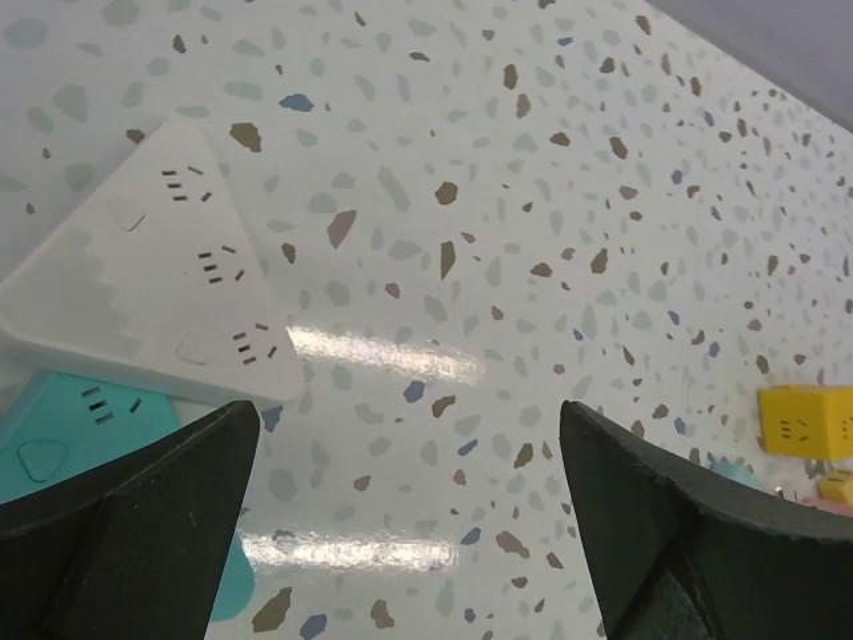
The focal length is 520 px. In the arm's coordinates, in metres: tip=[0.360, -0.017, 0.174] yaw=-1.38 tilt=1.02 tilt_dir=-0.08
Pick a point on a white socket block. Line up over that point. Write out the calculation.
White socket block: pixel (143, 294)
Where the gripper would land: (298, 396)
Offset right in the image: about -0.079 m
Offset up in the image: about 0.046 m
Image right, in the arm's axes = (cos(yaw), sin(yaw)) = (cos(-1.38), sin(-1.38)) = (0.190, -0.982)
Image up, in the arm's axes = (-sin(yaw), cos(yaw)) = (0.982, 0.190)
Move = offset right * image right + offset up * image up = -0.079 * (0.190, -0.982) + 0.046 * (0.982, 0.190) = (0.030, 0.086) m
Goal = tip + move = (0.360, -0.017) + (0.030, 0.086) = (0.390, 0.069) m
Distance to move = sqrt(0.030^2 + 0.086^2) = 0.091 m
Already lined up (within 0.02 m)? 0.091 >= 0.02, so no
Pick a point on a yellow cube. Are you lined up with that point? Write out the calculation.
Yellow cube: pixel (807, 419)
Where the gripper would land: (298, 396)
Offset right in the image: about 0.425 m
Offset up in the image: about -0.021 m
Image right, in the arm's axes = (cos(yaw), sin(yaw)) = (cos(-1.38), sin(-1.38)) = (0.190, -0.982)
Image up, in the arm's axes = (-sin(yaw), cos(yaw)) = (0.982, 0.190)
Move = offset right * image right + offset up * image up = 0.425 * (0.190, -0.982) + (-0.021) * (0.982, 0.190) = (0.060, -0.421) m
Goal = tip + move = (0.360, -0.017) + (0.060, -0.421) = (0.420, -0.438) m
Distance to move = sqrt(0.060^2 + (-0.421)^2) = 0.425 m
Lined up (within 0.02 m)? 0.425 >= 0.02, so no
